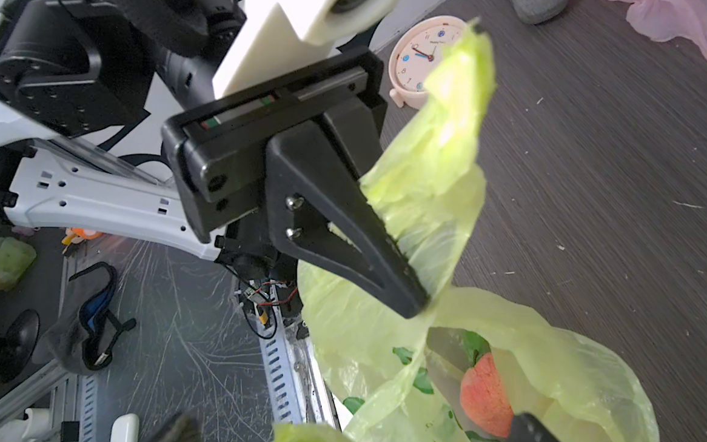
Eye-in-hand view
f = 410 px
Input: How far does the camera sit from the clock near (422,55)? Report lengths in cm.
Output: 55.8 centimeters.
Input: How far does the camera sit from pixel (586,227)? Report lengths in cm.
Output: 41.5 centimeters.
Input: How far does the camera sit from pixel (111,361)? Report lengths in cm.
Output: 70.7 centimeters.
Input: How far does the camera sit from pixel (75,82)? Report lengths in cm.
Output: 21.6 centimeters.
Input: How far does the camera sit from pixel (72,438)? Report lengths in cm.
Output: 67.8 centimeters.
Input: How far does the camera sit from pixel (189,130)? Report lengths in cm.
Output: 14.9 centimeters.
